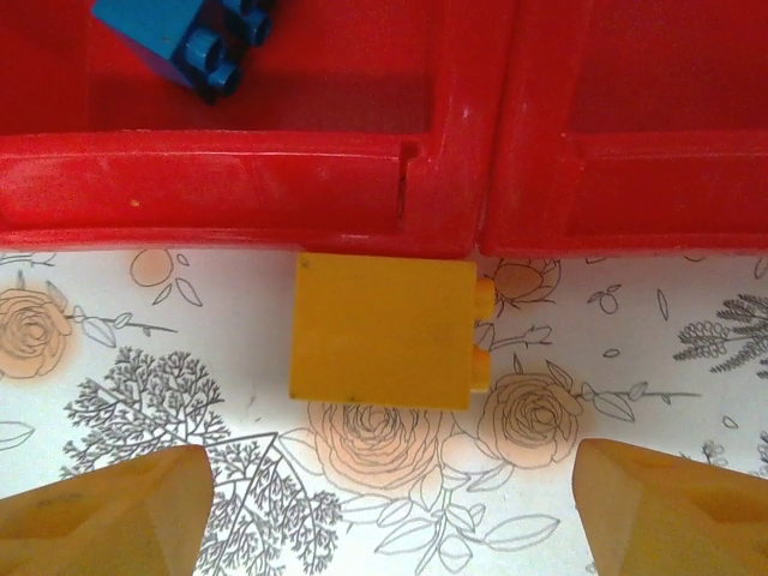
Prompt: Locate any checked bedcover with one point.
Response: I can't see the checked bedcover here.

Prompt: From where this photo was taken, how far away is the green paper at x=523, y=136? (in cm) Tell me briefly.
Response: There isn't a green paper in this view.

Prompt: Looking at this photo, what's the depth of the blue lego at x=180, y=36? (in cm) Use a full sentence.
Response: The blue lego at x=180, y=36 is at a depth of 10.1 cm.

